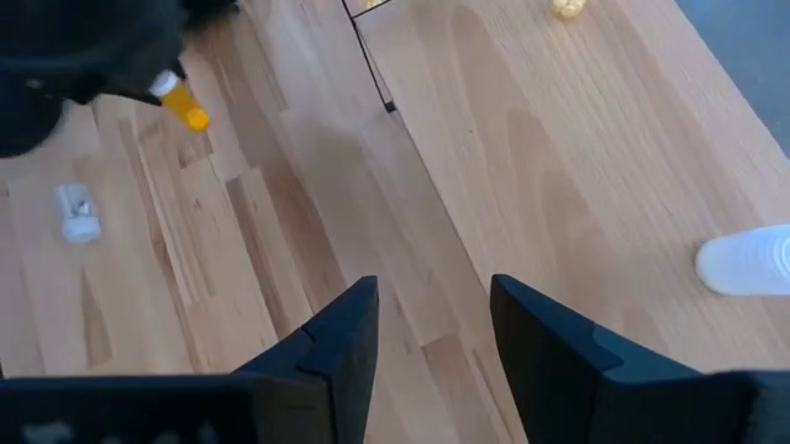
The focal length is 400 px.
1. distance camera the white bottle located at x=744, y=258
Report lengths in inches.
7.5
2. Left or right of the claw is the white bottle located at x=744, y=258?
right
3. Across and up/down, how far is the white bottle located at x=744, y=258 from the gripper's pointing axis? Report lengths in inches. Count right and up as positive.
6.1, -1.1
